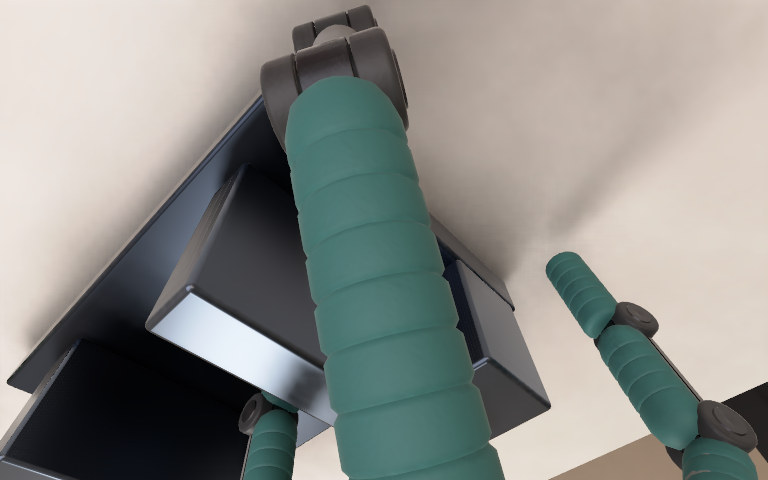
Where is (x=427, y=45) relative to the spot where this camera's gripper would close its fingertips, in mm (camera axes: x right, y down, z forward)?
(7, -65, -25)

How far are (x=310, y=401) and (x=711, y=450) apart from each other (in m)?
0.106

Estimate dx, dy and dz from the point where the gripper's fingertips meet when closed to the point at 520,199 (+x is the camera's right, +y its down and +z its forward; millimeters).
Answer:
(51, -15, 12)

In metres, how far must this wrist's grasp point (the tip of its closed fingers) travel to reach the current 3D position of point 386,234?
0.130

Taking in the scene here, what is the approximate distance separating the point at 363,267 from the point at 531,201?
15.9 cm

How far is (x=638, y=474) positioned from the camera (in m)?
1.267

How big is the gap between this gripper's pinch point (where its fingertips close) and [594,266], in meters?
0.102

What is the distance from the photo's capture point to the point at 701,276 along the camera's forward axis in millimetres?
220

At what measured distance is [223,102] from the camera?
15.8 cm

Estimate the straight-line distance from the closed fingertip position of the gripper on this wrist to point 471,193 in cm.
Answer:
3.5

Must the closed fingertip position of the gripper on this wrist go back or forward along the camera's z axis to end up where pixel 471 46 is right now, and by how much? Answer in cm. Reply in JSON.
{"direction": "back", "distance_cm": 2.4}

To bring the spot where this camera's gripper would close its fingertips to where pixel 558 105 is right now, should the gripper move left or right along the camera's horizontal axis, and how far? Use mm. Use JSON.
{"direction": "right", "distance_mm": 58}

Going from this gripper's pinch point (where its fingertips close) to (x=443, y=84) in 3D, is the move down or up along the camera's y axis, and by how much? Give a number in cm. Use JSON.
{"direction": "up", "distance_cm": 5.4}

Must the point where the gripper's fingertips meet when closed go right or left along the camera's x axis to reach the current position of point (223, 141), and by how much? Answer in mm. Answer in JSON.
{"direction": "left", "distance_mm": 61}

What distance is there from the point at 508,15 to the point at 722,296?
18.9 centimetres

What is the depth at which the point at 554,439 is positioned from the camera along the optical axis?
0.300 meters

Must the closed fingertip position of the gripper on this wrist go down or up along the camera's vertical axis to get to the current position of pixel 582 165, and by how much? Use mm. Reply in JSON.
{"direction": "up", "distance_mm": 29}

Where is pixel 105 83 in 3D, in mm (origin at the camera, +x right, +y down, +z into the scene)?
(-96, -54, 152)

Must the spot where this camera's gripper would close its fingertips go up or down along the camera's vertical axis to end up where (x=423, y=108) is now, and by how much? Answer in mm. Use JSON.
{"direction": "up", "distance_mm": 47}

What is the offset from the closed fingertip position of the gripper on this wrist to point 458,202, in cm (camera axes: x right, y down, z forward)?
(2.4, -1.4, 1.1)
